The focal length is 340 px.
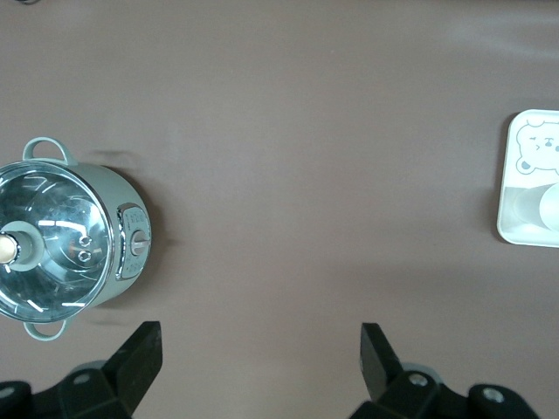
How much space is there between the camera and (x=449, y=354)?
1.929 feet

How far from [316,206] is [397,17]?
344mm

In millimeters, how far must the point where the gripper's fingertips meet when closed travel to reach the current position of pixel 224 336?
492

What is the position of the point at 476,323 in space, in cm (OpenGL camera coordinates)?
(33.6, -19.1, -58.1)

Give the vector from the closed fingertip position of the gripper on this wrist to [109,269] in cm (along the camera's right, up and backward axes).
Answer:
(-24.1, -1.9, -32.5)

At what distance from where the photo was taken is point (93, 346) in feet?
2.10

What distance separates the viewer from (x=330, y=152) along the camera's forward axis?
1.914ft

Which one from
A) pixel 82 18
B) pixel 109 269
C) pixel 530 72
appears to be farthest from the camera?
pixel 82 18

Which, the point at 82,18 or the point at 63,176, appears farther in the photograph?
the point at 82,18

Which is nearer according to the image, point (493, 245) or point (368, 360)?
point (368, 360)

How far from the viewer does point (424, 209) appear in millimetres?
577

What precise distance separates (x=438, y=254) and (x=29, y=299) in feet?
2.20

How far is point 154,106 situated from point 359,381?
2.016 feet

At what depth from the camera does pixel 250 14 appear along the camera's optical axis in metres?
0.58

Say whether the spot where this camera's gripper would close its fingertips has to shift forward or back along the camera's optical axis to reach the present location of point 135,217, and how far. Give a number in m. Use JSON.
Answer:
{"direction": "forward", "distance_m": 0.373}

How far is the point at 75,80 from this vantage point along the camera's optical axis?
0.61 m

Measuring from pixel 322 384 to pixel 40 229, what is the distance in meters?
0.55

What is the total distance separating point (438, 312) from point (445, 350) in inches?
2.76

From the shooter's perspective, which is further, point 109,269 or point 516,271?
point 516,271

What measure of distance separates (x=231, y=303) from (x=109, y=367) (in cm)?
51.0

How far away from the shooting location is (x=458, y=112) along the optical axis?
56.2cm

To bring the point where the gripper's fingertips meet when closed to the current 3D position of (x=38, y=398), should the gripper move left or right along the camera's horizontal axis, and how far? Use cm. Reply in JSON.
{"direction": "left", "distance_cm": 6.6}

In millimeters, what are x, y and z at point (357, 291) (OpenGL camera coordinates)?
(132, -137, -594)

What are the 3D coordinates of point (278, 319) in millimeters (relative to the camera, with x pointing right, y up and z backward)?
(-7, -192, -609)

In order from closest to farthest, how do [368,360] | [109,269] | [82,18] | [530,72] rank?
1. [368,360]
2. [109,269]
3. [530,72]
4. [82,18]

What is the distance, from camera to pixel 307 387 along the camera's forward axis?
612 mm

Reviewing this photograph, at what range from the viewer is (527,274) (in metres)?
0.57
